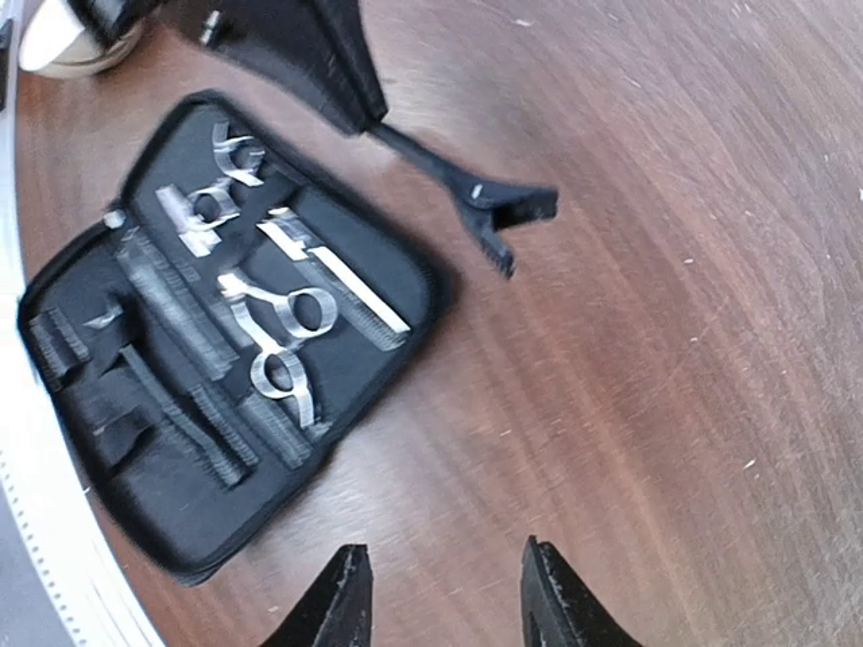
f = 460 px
How far is it from the fingertips to the scissors near (237, 289)? Use inches.
7.1in
How far is it from the fingertips to the black pouch near (169, 340)? Use inches.
8.2in
